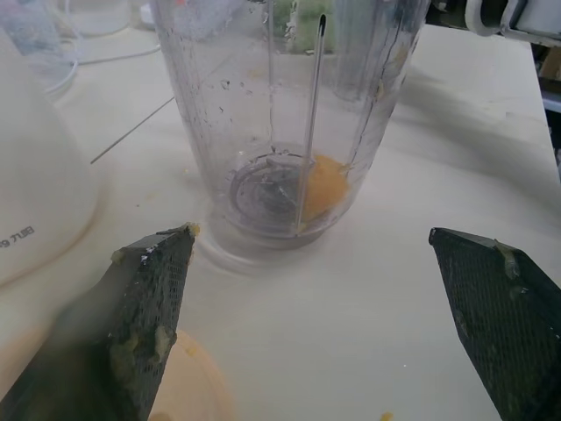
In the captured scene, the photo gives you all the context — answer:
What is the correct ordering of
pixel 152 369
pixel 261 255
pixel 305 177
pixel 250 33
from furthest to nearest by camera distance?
pixel 261 255, pixel 305 177, pixel 250 33, pixel 152 369

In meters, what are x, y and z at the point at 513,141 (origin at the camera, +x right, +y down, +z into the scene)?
(0.229, -0.070, 0.331)

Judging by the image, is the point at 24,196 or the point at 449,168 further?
the point at 449,168

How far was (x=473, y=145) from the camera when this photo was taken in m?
0.32

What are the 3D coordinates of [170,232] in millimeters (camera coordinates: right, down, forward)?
(-28, 5, 89)

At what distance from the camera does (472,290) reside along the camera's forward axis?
0.08 m

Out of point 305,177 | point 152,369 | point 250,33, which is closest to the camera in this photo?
point 152,369

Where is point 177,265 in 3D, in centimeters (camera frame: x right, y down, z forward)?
(-2.5, 1.3, 8.7)

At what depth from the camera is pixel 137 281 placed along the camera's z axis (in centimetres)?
6.3

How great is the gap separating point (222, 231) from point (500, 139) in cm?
28.6

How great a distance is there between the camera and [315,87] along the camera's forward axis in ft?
0.40

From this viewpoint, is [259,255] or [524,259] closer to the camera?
[524,259]

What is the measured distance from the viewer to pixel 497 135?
337 millimetres

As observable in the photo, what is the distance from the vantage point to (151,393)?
6.8 cm

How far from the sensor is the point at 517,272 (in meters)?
0.07

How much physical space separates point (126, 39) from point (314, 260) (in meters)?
0.42

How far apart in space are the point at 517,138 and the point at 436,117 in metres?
0.08

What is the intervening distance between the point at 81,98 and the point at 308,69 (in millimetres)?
340

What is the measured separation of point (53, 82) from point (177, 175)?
215mm

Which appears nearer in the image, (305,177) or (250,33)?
(250,33)

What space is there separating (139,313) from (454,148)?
327 mm

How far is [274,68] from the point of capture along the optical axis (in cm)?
11.7

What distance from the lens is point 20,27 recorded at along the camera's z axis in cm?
32.8
